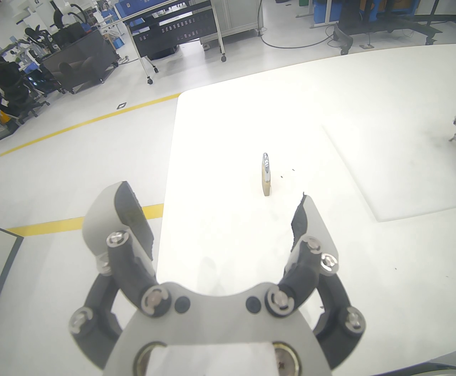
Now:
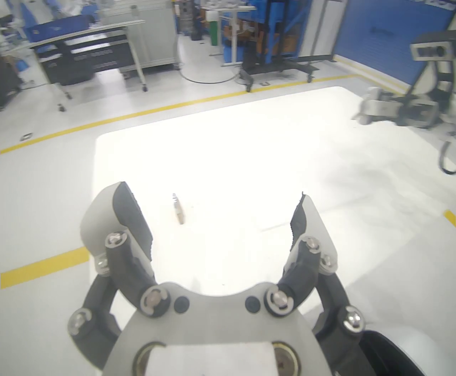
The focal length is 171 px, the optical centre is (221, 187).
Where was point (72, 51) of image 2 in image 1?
[159, 23]
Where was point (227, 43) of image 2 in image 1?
[319, 1]
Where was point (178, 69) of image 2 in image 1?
[260, 35]
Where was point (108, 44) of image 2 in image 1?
[192, 12]
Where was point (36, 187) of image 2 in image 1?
[127, 149]
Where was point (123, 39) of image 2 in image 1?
[206, 6]
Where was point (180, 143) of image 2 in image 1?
[269, 99]
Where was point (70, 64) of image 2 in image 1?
[157, 36]
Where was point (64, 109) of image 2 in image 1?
[152, 82]
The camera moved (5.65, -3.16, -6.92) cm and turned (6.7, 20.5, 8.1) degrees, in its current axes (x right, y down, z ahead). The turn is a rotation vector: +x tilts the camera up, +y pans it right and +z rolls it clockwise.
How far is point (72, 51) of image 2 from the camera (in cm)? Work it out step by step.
In image 1: (159, 23)
Lens distortion: too large to triangulate
Depth ≈ 188.5 cm
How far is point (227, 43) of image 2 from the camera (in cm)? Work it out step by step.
In image 1: (319, 1)
Lens distortion: too large to triangulate
Depth ≈ 296.3 cm
